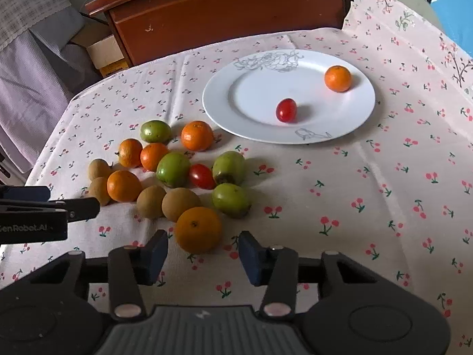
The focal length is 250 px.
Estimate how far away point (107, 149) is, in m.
0.31
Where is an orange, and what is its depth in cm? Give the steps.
Position in the image: (198, 229)
Endpoints: (174, 234), (221, 226)
Apparent size = √((221 - 174)² + (234 - 226)²) = 48 px
True size ≈ 3.3 cm
Distance from the camera = focal length · true size / apparent size = 250 · 3.3 / 48 = 17.2 cm
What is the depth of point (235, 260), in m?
0.17
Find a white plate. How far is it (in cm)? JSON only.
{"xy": [242, 95], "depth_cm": 29.3}
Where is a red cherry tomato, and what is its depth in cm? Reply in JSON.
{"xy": [286, 112], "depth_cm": 23.1}
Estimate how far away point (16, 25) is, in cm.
40.5
